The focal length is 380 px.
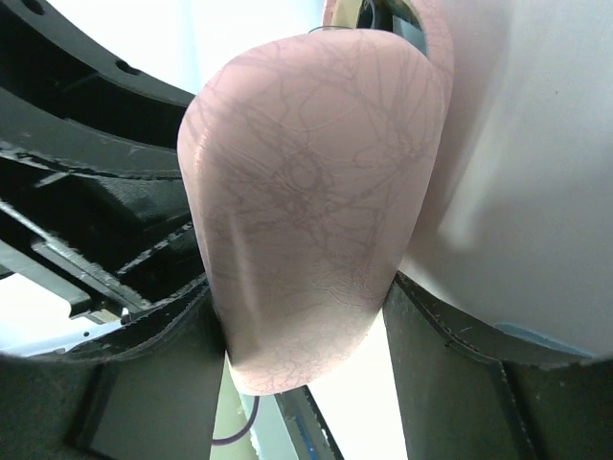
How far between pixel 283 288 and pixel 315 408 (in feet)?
0.87

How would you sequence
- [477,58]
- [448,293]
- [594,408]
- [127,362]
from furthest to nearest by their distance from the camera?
[448,293] > [477,58] > [127,362] > [594,408]

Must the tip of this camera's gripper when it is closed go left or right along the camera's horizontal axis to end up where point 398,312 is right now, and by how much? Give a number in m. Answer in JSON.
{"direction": "right", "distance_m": 0.033}

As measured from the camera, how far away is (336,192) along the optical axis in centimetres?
9.6

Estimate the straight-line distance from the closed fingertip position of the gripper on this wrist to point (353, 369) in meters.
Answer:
0.13

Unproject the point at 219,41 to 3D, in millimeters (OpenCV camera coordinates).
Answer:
(-91, -203, 438)

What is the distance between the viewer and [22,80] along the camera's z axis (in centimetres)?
12.5

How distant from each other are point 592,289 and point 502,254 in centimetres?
2.7

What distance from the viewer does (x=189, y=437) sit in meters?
0.10

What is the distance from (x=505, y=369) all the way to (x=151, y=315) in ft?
0.27

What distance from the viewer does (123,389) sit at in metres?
0.06

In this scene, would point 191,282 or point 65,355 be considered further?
point 191,282

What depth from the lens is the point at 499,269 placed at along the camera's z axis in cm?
11.9

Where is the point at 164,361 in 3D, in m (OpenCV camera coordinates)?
(-0.029, 0.030, 0.080)

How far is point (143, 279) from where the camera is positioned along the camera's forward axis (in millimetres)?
139

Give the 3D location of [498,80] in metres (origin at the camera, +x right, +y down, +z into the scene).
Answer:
(0.057, -0.040, 0.109)

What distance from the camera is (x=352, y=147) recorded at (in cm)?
9.0

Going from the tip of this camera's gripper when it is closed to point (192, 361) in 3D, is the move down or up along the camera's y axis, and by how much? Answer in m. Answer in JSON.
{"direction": "down", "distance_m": 0.020}

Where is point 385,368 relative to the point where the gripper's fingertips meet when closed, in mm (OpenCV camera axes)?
(48, 64, 57)

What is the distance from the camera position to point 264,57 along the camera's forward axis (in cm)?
8.0

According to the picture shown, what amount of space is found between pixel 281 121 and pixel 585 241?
0.08 metres

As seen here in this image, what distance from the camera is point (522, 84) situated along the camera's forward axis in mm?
102

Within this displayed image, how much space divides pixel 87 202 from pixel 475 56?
0.13m

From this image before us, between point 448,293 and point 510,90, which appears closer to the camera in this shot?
point 510,90

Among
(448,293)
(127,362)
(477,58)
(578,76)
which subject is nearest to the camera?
(127,362)

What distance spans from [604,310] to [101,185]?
14.3 cm
